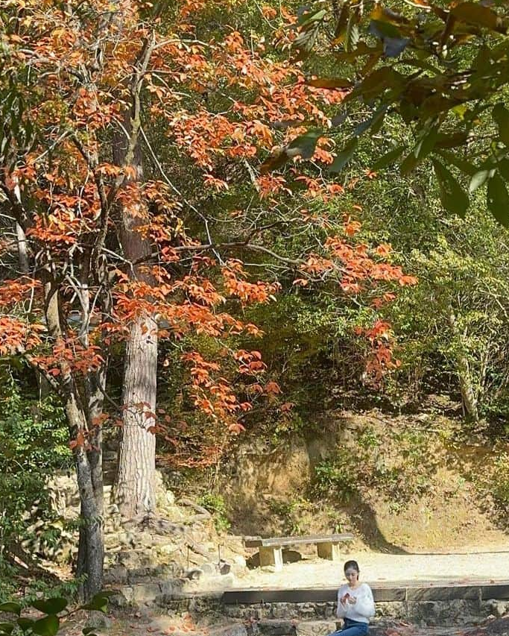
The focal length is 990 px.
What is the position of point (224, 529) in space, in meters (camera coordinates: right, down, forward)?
(-0.39, 2.73, 12.58)

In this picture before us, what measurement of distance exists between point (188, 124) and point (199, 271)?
195 centimetres

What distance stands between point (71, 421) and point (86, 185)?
204cm

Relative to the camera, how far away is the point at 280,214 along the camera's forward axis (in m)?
10.4

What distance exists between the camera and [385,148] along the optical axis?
11964 mm

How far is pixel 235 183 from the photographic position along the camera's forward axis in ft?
40.5

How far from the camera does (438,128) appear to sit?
1.57 m

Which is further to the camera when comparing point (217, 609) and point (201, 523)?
point (201, 523)

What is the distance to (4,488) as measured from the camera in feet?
24.2

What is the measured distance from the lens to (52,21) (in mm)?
7684

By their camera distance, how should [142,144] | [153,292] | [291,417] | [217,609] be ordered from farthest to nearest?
[291,417], [142,144], [217,609], [153,292]

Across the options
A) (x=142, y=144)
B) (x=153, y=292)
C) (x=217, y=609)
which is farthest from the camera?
(x=142, y=144)

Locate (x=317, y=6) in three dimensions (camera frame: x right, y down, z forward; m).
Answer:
(0.11, -0.53, 1.73)

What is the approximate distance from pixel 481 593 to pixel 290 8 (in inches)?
277

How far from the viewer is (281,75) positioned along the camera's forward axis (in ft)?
27.1

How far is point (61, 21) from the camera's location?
779cm

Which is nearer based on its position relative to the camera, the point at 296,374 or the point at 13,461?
the point at 13,461

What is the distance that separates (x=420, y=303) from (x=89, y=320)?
17.6ft

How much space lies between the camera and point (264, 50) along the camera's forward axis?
34.9ft

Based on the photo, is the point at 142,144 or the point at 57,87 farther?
the point at 142,144

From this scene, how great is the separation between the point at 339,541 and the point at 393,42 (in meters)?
11.1

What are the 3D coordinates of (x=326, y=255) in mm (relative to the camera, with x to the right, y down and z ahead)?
(719, -625, 9957)

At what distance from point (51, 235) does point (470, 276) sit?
5.84 metres
